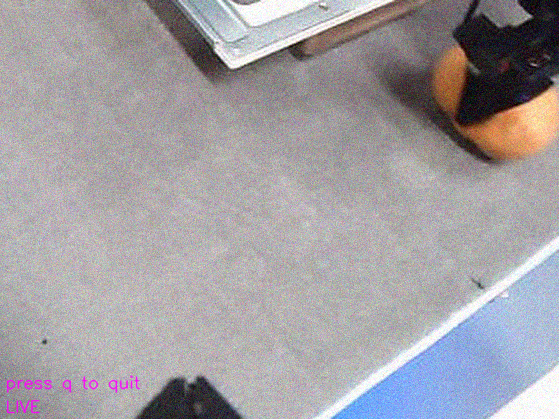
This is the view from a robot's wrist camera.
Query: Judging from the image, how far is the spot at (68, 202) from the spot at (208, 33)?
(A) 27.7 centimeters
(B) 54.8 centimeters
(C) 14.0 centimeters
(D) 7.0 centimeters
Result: (C)
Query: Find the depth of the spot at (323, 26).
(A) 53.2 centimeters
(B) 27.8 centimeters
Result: (A)
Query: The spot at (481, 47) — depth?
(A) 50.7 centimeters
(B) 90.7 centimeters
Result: (A)
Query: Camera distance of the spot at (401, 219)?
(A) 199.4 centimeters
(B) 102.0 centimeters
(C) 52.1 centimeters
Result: (C)
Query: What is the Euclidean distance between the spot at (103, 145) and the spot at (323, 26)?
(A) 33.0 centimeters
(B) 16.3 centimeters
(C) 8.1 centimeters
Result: (B)
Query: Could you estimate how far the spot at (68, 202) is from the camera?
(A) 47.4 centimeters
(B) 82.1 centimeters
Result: (A)
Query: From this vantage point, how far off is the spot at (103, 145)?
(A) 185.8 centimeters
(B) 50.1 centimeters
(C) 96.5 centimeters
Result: (B)
